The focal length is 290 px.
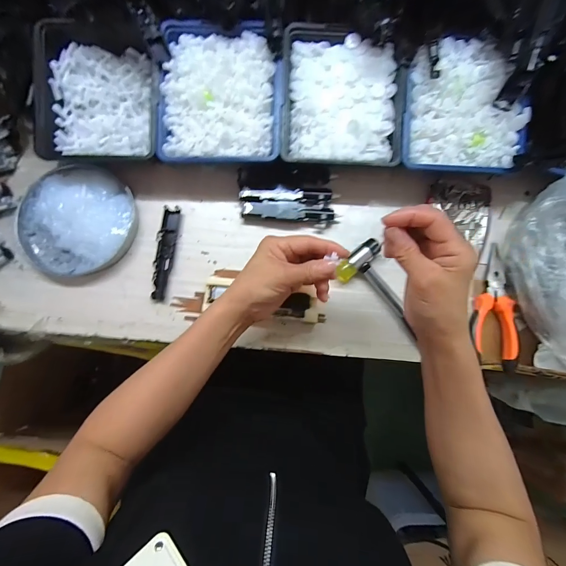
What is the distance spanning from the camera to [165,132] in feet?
1.145

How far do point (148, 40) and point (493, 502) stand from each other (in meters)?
0.580

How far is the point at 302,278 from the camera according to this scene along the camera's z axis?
27.2 centimetres

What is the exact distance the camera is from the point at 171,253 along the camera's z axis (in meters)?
0.379

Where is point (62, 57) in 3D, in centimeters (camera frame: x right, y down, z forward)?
(-26.9, -27.6, 35.9)

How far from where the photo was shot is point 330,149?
35.5cm

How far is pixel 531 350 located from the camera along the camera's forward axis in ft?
1.140

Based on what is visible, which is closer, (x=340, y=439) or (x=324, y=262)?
(x=324, y=262)

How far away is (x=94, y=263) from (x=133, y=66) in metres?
0.255

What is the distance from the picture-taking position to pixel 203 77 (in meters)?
0.340

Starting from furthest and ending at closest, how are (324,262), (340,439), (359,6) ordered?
(340,439) → (359,6) → (324,262)

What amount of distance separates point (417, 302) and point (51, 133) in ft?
1.476

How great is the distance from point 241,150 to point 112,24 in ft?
0.643

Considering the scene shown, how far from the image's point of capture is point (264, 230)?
39.4 centimetres

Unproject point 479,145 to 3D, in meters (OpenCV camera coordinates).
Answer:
(0.234, -0.163, 0.350)

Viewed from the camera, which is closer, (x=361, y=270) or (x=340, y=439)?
(x=361, y=270)

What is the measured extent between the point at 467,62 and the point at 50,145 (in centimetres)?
50.9

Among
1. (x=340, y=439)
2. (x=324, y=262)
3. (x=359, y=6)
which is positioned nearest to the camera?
(x=324, y=262)

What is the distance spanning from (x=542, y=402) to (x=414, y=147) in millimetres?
407

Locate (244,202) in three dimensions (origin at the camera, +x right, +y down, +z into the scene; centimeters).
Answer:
(-5.0, -10.4, 37.9)

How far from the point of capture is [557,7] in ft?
0.972

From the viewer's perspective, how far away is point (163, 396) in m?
0.279
